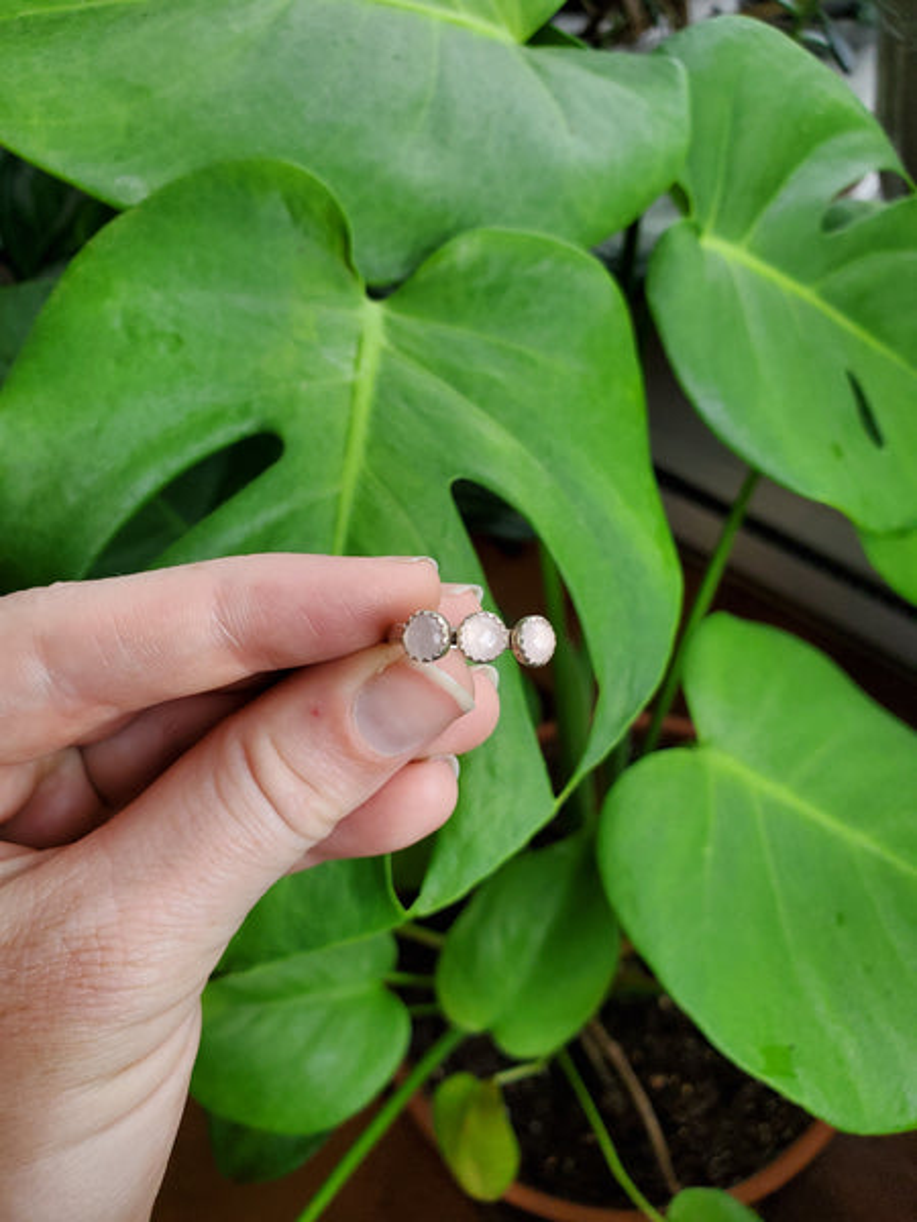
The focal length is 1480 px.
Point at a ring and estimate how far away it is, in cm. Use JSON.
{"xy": [475, 638], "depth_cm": 20.6}
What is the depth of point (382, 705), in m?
0.210
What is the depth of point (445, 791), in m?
0.229
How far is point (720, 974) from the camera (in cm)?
25.6
